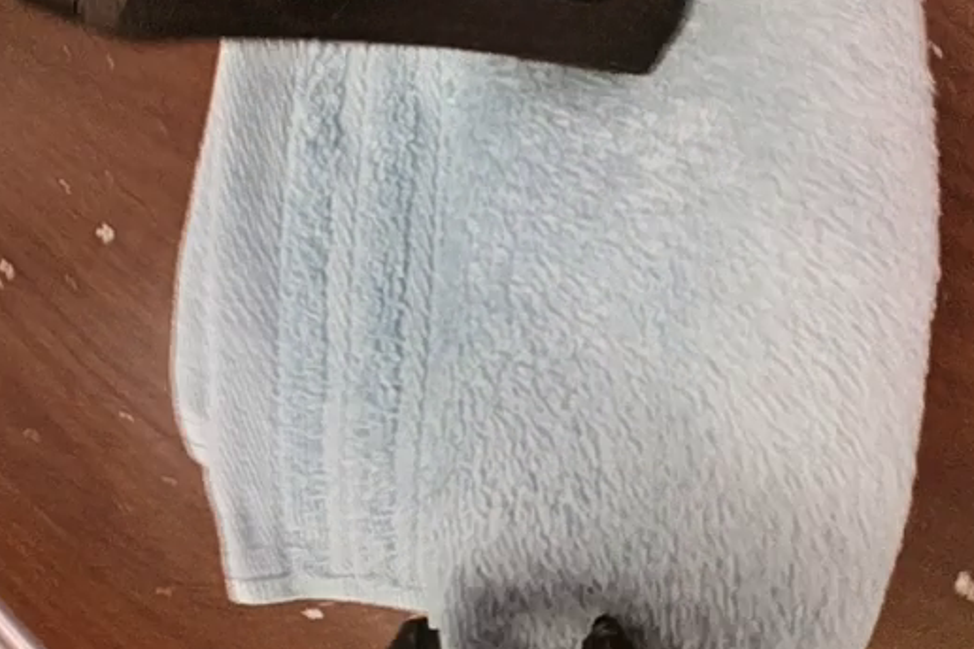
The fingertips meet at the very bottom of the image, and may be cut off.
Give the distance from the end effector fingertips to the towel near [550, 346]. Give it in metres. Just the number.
0.049
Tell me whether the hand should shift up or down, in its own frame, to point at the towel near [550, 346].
up
